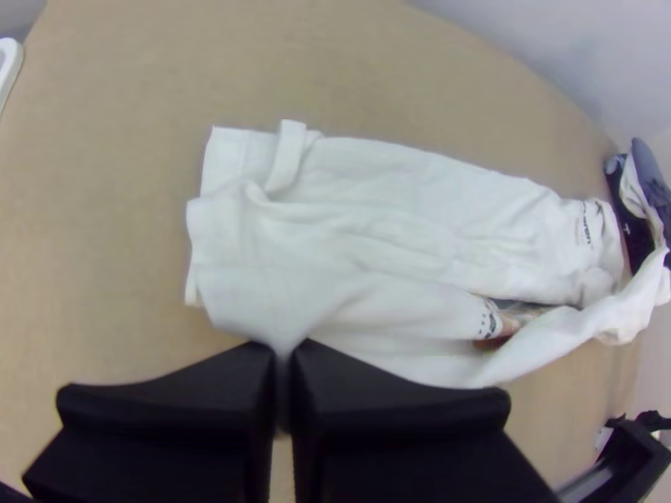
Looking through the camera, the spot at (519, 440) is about 0.29m away.
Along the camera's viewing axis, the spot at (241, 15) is 0.24m out.
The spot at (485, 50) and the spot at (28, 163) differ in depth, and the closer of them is the spot at (28, 163).
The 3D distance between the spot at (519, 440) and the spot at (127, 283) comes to 0.43m.
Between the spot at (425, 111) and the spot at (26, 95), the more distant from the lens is the spot at (425, 111).
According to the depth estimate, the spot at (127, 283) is 0.18m from the camera.
